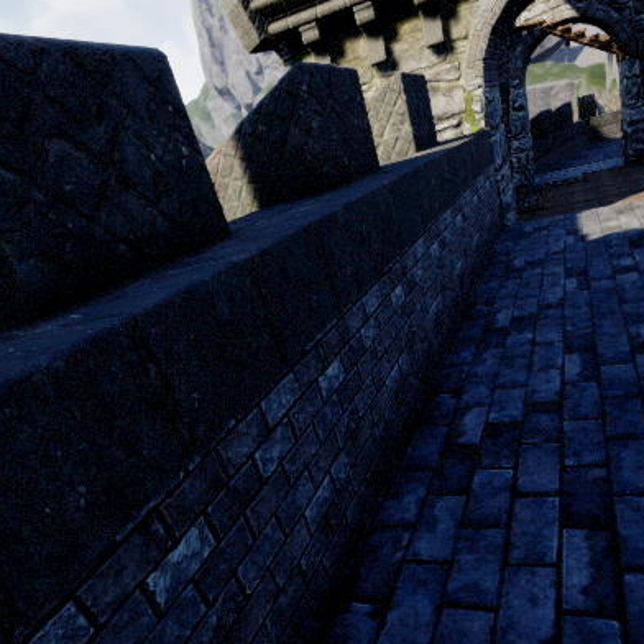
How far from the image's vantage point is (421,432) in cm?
374

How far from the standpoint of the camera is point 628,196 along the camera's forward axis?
1124 cm

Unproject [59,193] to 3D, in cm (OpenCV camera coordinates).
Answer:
(-104, -50, 237)

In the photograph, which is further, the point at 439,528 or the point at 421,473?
the point at 421,473

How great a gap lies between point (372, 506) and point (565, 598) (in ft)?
4.14

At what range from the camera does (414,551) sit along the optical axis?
8.71 ft

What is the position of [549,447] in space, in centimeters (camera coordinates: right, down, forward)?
(145, 80, 311)

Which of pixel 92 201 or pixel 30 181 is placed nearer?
pixel 30 181

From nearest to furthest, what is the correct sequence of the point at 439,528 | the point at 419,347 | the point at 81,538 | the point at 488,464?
the point at 81,538, the point at 439,528, the point at 488,464, the point at 419,347

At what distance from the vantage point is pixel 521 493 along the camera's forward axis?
9.28 feet

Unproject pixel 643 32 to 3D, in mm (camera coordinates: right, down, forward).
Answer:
(8694, -7741, 14063)

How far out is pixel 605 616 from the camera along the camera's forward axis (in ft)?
6.33

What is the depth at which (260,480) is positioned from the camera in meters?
2.18

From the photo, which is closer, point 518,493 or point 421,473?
point 518,493

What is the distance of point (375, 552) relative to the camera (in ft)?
9.09

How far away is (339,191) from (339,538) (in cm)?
275

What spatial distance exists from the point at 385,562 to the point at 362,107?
4507 mm

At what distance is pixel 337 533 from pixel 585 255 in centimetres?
561

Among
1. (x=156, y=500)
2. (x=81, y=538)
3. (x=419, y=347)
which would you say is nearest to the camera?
(x=81, y=538)

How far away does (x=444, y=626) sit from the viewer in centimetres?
216

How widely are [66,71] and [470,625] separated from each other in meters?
2.94

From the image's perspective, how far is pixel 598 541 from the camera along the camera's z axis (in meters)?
2.32

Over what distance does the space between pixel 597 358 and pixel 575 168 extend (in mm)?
15633
